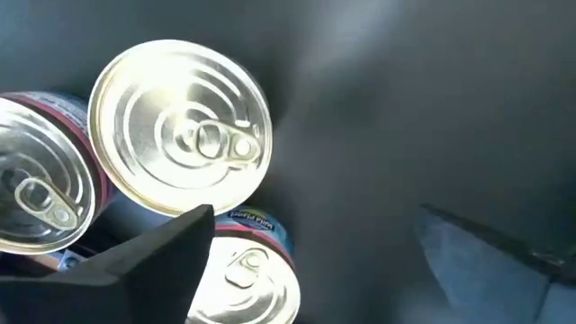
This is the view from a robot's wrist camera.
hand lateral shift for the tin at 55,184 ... 12.8 centimetres left
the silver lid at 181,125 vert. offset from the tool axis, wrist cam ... 2.5 centimetres up
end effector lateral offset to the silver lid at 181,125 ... 6.3 centimetres left
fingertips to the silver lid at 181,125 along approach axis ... 4.2 centimetres
